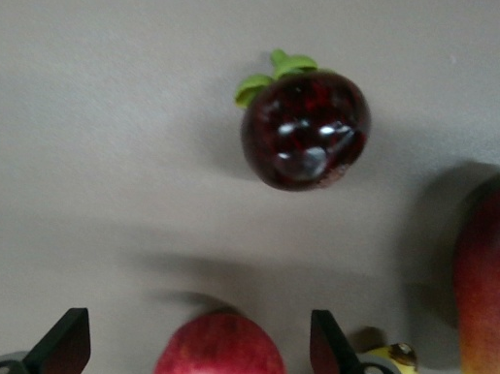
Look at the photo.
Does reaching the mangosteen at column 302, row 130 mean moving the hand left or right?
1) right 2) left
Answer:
1
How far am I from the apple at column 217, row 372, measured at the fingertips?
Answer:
2.7 cm.
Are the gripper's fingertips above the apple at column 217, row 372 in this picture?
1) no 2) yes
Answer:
2
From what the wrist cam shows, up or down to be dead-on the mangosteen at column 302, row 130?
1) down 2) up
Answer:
2
